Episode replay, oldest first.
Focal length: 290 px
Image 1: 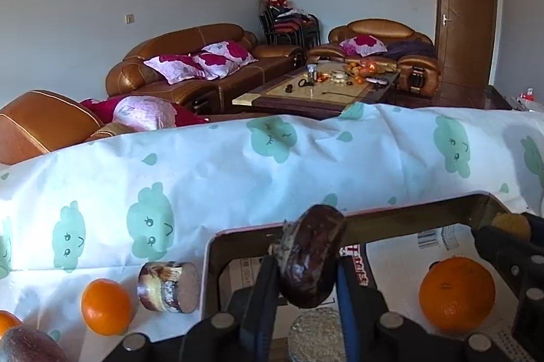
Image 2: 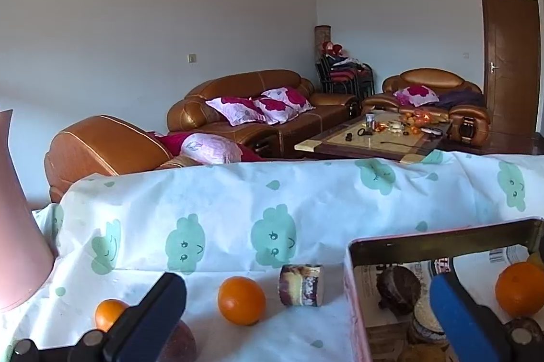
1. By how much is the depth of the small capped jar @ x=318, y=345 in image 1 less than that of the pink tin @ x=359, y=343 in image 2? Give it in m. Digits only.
0.021
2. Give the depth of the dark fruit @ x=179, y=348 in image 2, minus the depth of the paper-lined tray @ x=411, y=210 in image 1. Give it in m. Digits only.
-0.037
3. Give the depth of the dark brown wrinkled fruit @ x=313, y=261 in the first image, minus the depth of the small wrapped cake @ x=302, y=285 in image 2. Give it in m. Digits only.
-0.102
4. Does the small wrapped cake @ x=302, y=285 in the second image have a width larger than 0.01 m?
yes
